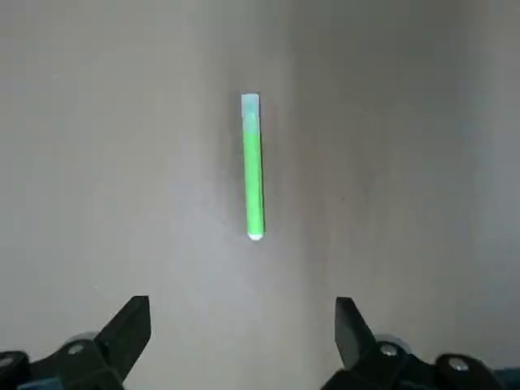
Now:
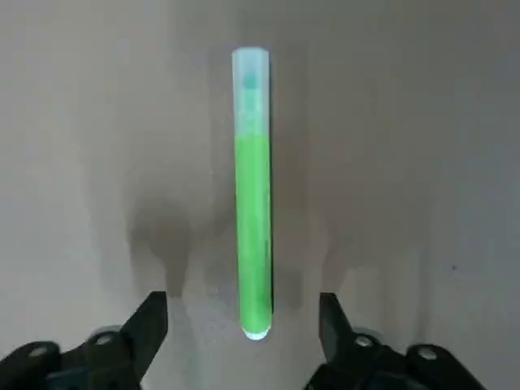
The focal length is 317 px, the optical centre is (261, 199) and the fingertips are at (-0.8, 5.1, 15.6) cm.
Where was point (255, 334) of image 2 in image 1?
[255, 235]
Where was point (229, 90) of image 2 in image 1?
[240, 118]
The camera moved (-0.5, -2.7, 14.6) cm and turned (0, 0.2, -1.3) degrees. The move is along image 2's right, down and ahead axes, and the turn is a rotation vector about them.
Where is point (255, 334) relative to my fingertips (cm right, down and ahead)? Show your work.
Same point in image 1: (255, 235)
Lens distortion: small
With the camera's turn undone = (255, 235) rotated by (0, -0.2, 1.3) degrees = (253, 235)
Parallax in y = 235 - 334 = -99 px
Pixels from centre = 235 - 199 = 36 px
Depth = (focal length * move down - pixels from centre * move ahead) / parallax = (317 * (-2.7) - 36 * 14.6) / (-99) = (-855.9 - 525.6) / (-99) = -1381.5 / (-99) = 14.0 cm
Right of the camera = (x - centre x) * depth / focal length = (255 - 261) * 14.0 / 317 = -0.3 cm
Down from the camera = (y - centre y) * depth / focal length = (334 - 199) * 14.0 / 317 = 6.0 cm
From the fingertips = (right, down, depth) - fingertips = (-0.3, 6.0, 14.0) - (-0.8, 5.1, 15.6) = (0.5, 0.9, -1.6) cm
Between the fingers? yes
